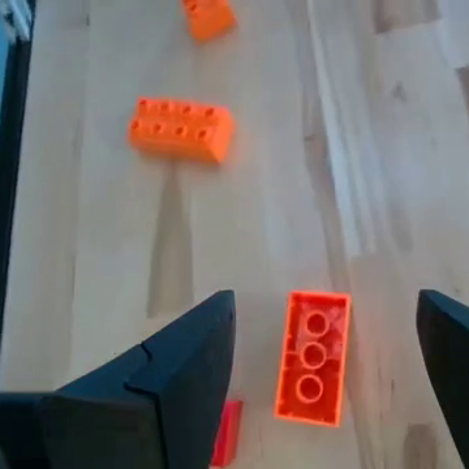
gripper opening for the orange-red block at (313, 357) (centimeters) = 3
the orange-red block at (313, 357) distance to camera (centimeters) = 21
